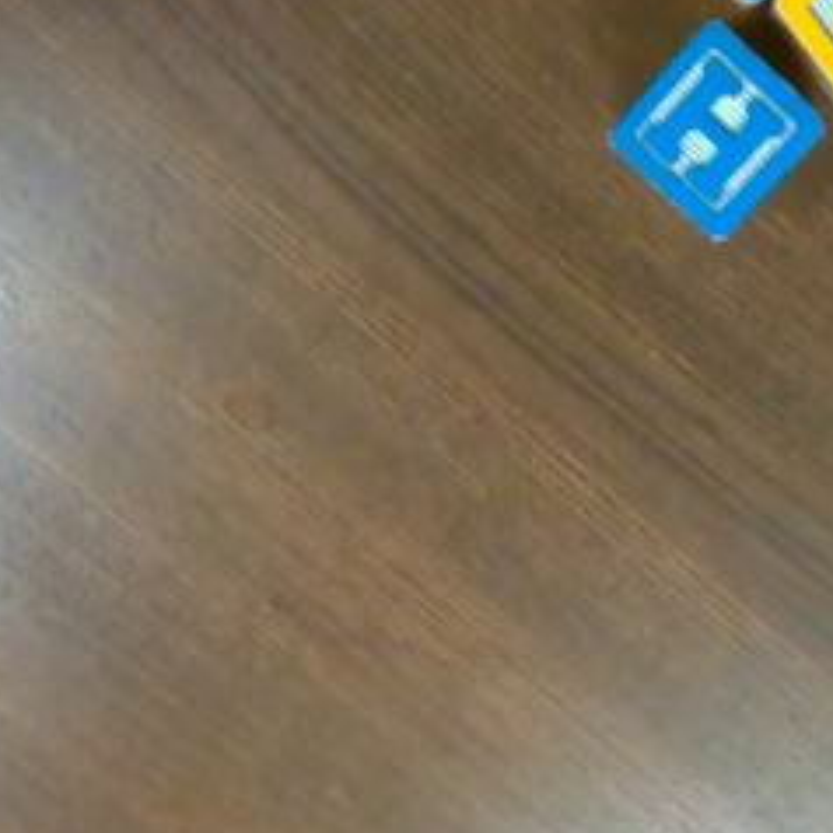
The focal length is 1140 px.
| the blue-faced wooden letter cube at [722, 127] breadth (millimeters) | 29 |
| the blue-faced wooden letter cube at [722, 127] depth (from camera) (millimeters) | 215 |
